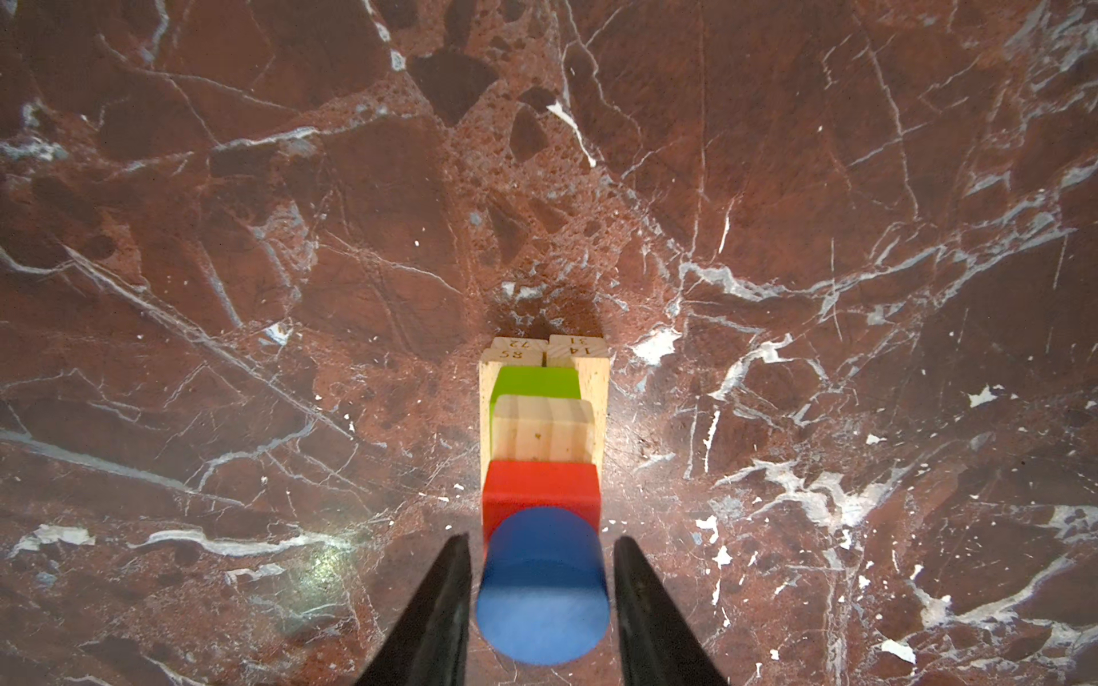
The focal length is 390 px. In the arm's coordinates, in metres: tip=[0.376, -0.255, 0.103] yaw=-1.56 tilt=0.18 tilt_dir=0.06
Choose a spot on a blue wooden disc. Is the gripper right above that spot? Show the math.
Blue wooden disc: at (542, 587)
Where the gripper would land: (543, 565)
Offset right in the picture ≈ 0.000 m
Offset up in the picture ≈ 0.004 m
Picture right, in the arm's axes = (cos(yaw), sin(yaw)) = (cos(-1.56), sin(-1.56)) = (0.011, -1.000)
Picture up, in the arm's axes = (-sin(yaw), cos(yaw)) = (1.000, 0.011)
Move = offset right · picture right + offset up · picture up = 0.000 · (0.011, -1.000) + 0.004 · (1.000, 0.011) = (0.004, 0.000) m
Goal = tip + move = (0.376, -0.255) + (0.004, 0.000) = (0.380, -0.255) m
Length of the move = √(0.004² + 0.000²) = 0.004 m
Lined up (within 0.02 m)? 0.004 < 0.02, so yes
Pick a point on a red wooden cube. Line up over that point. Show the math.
Red wooden cube: at (538, 486)
Where the gripper would land: (543, 565)
Offset right in the picture ≈ -0.002 m
Offset up in the picture ≈ 0.013 m
Picture right, in the arm's axes = (cos(yaw), sin(yaw)) = (cos(-1.56), sin(-1.56)) = (0.011, -1.000)
Picture up, in the arm's axes = (-sin(yaw), cos(yaw)) = (1.000, 0.011)
Move = offset right · picture right + offset up · picture up = -0.002 · (0.011, -1.000) + 0.013 · (1.000, 0.011) = (0.013, 0.002) m
Goal = tip + move = (0.376, -0.255) + (0.013, 0.002) = (0.389, -0.253) m
Length of the move = √(0.013² + 0.002²) = 0.013 m
Lined up already (within 0.02 m)? 0.013 < 0.02, so yes
